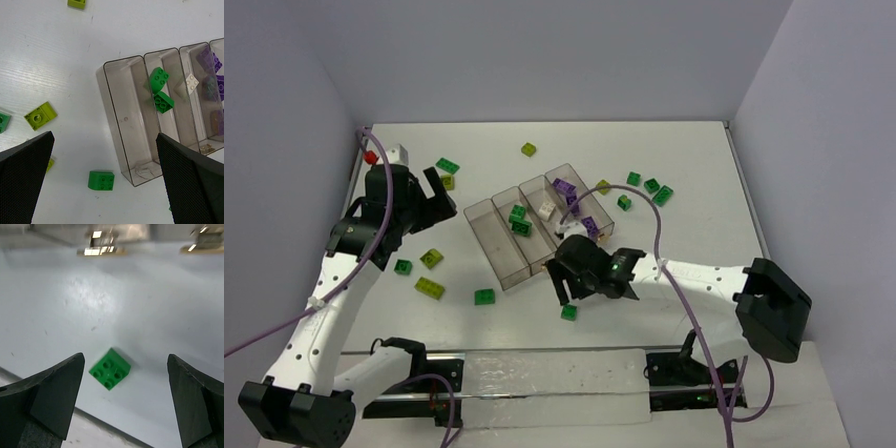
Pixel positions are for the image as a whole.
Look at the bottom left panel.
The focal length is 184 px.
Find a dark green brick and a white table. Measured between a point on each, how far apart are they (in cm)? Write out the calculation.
Dark green brick: pixel (109, 368), depth ≈ 19.2 cm
White table: pixel (202, 308), depth ≈ 18.0 cm
Difference in the image plane ≈ 11.2 cm
Depth difference = 19.2 − 18.0 = 1.2 cm
Distance = √(difference in the image plane² + depth difference²) = √(11.2² + 1.2²) = 11.3 cm
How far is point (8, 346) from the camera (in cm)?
22.5
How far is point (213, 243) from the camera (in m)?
0.128
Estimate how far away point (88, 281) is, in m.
0.188
